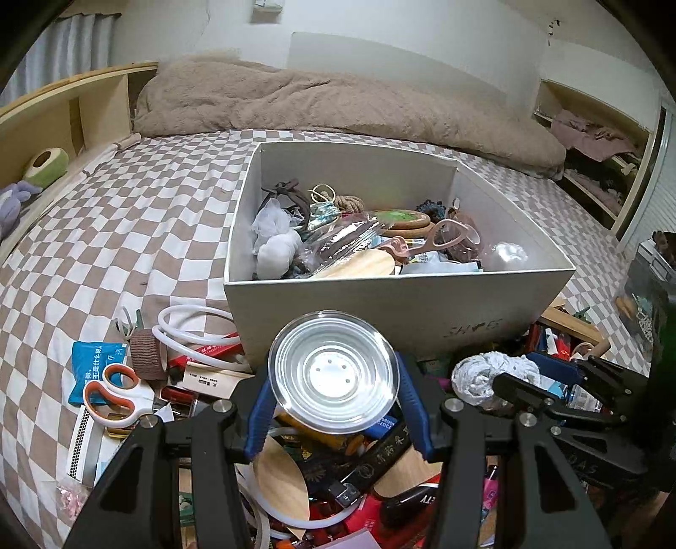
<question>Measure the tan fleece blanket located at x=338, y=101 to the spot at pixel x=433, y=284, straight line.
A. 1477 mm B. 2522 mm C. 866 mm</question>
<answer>C</answer>
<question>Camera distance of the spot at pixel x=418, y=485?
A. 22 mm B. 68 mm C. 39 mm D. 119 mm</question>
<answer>D</answer>
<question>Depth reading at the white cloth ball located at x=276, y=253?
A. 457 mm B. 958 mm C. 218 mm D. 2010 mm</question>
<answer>C</answer>
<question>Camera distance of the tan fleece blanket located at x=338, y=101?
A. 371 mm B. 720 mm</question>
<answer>B</answer>
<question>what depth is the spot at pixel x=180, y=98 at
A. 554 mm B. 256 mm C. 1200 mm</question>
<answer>A</answer>
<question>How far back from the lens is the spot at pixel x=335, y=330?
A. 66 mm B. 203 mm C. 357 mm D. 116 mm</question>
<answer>D</answer>
